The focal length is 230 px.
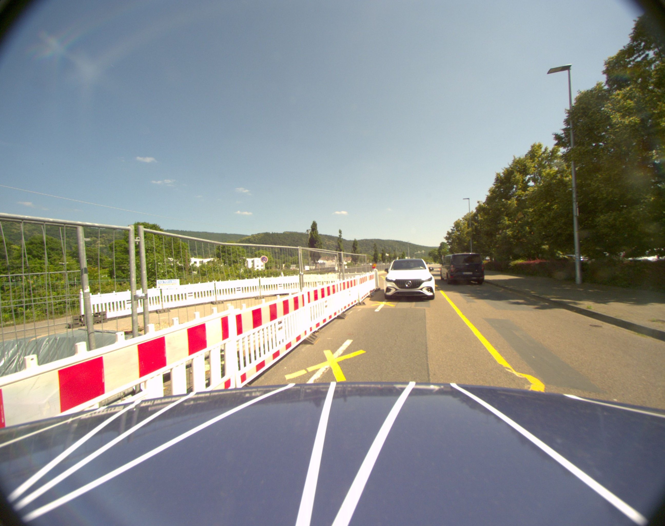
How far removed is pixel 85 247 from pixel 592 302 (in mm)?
12032

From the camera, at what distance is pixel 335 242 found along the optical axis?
1201 inches

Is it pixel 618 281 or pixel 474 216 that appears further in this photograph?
pixel 474 216

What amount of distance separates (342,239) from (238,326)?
28197 mm

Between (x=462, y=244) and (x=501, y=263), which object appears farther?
(x=462, y=244)

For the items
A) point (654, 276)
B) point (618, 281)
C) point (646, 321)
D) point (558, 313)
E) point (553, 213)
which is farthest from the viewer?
point (553, 213)

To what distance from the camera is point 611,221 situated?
8.28 m

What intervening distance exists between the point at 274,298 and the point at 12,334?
31.5 feet

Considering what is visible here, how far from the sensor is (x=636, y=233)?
819 centimetres

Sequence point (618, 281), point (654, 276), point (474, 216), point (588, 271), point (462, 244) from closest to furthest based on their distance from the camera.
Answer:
1. point (654, 276)
2. point (618, 281)
3. point (588, 271)
4. point (474, 216)
5. point (462, 244)

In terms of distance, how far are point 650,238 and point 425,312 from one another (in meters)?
9.92

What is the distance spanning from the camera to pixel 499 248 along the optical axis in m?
22.5

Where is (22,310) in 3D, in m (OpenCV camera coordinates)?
(-13.95, 2.02, 10.48)

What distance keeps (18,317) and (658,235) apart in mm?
24785

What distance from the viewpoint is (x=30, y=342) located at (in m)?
7.15

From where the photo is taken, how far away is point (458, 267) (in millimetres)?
13377

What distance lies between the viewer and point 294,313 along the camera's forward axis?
4.49 metres

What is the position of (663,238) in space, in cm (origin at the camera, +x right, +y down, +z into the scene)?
(1027, -84, 728)

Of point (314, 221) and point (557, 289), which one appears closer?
point (557, 289)

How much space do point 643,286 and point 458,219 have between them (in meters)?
44.9

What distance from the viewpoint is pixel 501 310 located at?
764 cm

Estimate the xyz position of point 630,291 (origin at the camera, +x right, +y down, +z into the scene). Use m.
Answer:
(10.91, 0.96, 8.59)

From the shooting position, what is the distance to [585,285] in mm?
10663
